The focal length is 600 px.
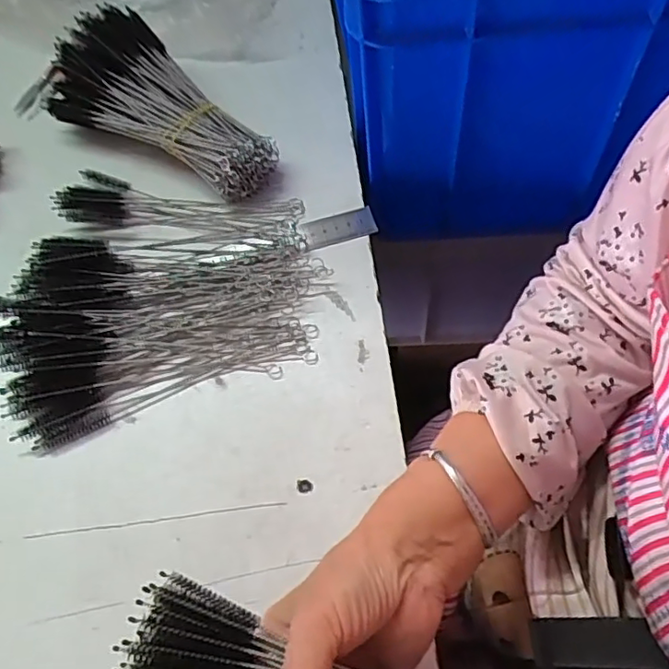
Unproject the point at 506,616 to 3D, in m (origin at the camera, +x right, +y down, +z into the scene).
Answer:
(0.108, 0.177, 0.376)

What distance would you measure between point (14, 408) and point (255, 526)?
184mm

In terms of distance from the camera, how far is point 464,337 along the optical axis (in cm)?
76.9

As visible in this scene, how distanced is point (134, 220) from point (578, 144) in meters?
0.361

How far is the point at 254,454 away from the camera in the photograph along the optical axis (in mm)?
393

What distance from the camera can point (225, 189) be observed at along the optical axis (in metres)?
0.472

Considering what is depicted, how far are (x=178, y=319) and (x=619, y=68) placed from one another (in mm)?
349

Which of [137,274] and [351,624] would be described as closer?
[351,624]

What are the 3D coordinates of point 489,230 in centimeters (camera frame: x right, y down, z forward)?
(14.3, -9.5, 55.0)

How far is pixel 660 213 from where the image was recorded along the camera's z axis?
10.57 inches

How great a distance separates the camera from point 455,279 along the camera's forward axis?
0.653 m

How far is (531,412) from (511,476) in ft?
0.115

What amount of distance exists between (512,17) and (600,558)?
1.039 ft

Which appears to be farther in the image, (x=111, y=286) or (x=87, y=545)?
(x=111, y=286)

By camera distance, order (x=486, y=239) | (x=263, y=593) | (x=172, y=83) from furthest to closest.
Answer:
(x=486, y=239)
(x=172, y=83)
(x=263, y=593)

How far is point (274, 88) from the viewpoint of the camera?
60.3cm

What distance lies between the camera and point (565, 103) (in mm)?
443

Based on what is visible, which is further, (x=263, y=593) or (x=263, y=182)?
(x=263, y=182)

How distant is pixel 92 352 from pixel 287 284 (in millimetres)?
143

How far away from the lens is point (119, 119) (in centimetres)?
49.6

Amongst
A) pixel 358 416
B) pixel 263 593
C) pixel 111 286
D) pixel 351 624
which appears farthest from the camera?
pixel 111 286

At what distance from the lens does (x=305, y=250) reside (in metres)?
0.461

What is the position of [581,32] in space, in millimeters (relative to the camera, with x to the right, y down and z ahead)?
(156, -190, 377)
